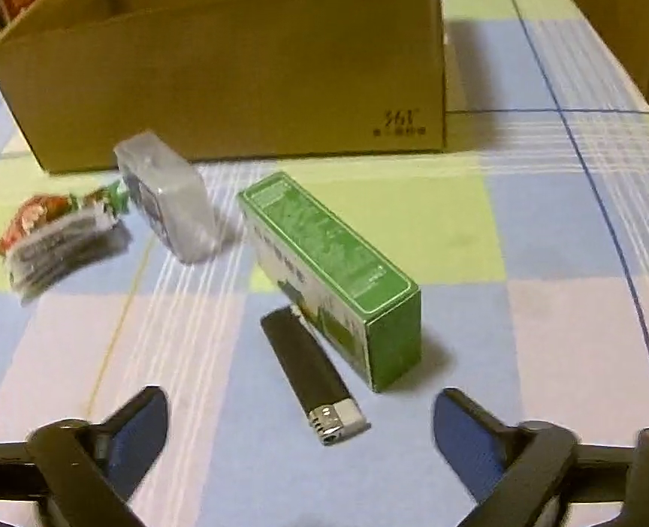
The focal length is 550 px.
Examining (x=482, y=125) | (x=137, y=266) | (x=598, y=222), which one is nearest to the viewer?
(x=598, y=222)

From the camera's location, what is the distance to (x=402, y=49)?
337 mm

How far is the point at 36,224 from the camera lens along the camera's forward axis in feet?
1.269

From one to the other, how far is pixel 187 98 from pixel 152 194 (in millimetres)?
96

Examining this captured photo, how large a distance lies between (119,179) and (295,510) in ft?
1.003

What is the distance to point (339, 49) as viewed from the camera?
1.113 ft

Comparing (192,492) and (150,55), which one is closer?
(192,492)

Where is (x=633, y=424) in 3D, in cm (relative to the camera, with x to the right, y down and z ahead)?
(15.1, 7.8, 23.7)

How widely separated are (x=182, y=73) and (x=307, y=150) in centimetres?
10.7

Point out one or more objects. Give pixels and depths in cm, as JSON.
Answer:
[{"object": "green box", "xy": [332, 278], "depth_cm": 25.1}]

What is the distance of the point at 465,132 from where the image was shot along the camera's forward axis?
16.15 inches

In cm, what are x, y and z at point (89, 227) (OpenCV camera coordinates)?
(-15.7, -2.4, 35.6)

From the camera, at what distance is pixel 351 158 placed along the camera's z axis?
1.331 ft

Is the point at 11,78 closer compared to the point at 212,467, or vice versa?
the point at 212,467

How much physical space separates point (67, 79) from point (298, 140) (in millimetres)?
180

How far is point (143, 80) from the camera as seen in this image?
0.368 metres

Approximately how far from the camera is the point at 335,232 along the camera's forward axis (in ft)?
0.891

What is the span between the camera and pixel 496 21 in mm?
533
